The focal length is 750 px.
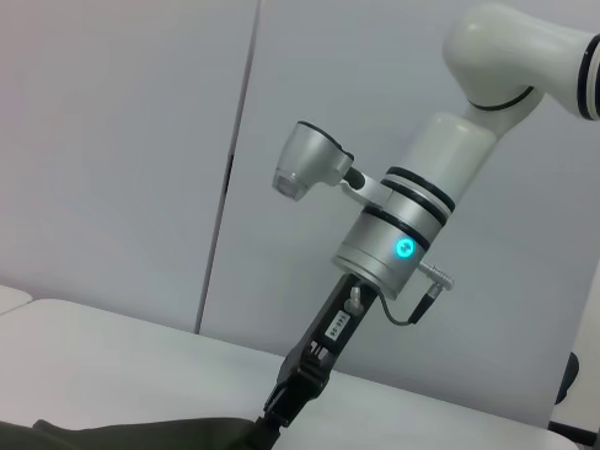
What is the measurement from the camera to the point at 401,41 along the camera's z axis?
2.437 feet

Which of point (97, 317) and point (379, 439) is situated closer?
point (379, 439)

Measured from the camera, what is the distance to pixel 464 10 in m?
0.732

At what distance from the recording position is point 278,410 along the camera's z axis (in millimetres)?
536

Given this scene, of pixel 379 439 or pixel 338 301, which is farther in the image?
pixel 379 439

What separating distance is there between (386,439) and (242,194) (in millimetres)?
292

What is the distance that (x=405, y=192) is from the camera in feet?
1.735

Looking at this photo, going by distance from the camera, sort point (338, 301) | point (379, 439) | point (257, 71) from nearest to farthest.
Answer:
point (338, 301), point (379, 439), point (257, 71)

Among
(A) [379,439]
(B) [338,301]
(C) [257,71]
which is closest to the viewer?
(B) [338,301]

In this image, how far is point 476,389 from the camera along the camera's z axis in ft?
2.544

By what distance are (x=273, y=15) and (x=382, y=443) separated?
1.386 ft

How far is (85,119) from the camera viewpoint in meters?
0.796

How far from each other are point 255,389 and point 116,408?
147 mm

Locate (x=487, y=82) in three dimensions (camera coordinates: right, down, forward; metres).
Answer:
(0.129, -0.098, 0.529)

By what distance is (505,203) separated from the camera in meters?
0.751

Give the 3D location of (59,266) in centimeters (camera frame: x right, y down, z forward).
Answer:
(-26.6, 4.6, 82.2)

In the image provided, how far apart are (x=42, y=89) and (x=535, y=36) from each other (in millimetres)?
517

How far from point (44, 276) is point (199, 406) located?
0.985 feet

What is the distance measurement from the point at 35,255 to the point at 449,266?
449mm

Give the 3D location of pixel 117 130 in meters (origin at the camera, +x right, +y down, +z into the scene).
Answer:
(-0.193, -0.100, 0.793)

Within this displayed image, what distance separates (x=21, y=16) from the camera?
79.0 cm

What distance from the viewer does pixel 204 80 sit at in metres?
0.773

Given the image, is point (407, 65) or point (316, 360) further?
point (407, 65)
